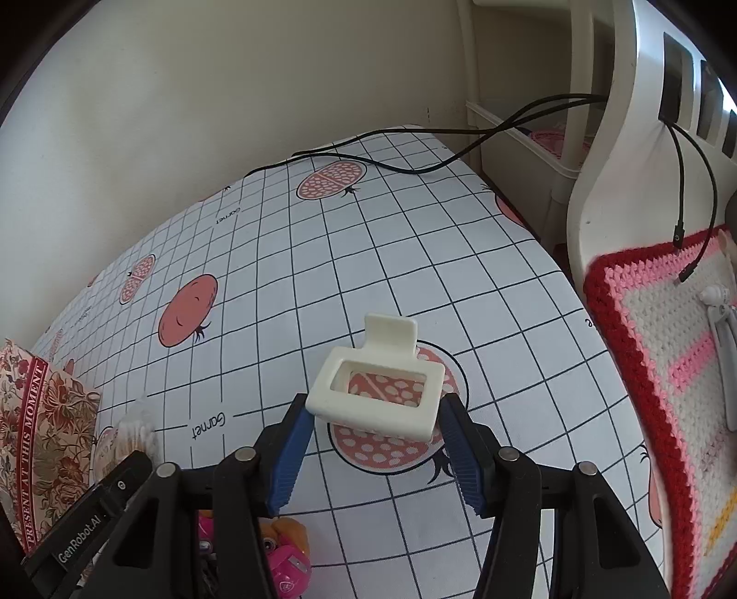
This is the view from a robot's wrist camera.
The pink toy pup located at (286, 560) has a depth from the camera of 0.077 m.
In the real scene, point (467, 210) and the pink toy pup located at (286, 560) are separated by 0.231 m, point to point.
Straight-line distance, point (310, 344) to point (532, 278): 0.139 m.
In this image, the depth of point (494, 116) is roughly 0.250 m.
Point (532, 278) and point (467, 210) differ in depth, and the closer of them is point (532, 278).
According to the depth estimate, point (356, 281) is 0.174 m from the camera.
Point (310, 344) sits 0.158 m from the camera.
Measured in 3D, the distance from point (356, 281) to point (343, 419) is 0.095 m.
